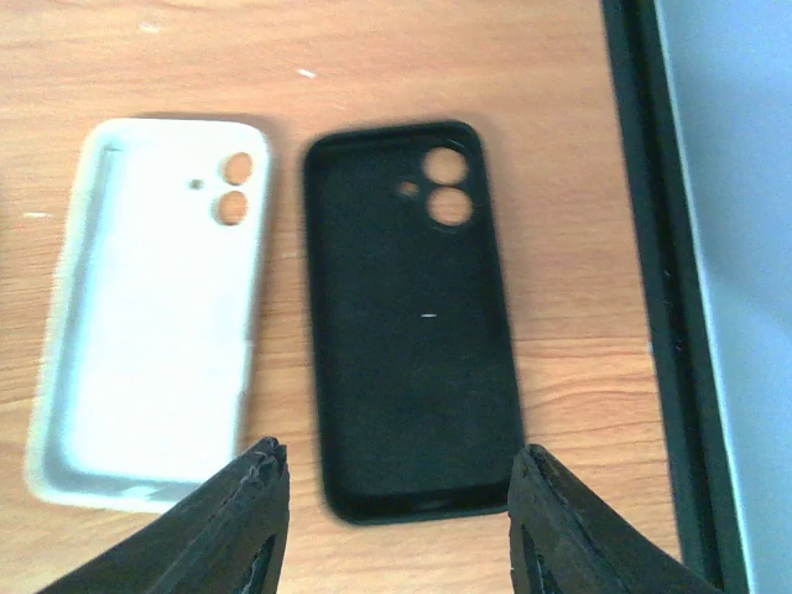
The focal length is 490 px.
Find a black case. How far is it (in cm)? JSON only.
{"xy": [408, 317], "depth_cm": 19.2}
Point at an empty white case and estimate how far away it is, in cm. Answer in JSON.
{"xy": [156, 328], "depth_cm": 19.2}
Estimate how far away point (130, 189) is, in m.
0.201
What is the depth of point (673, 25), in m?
0.231
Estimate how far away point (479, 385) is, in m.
0.187
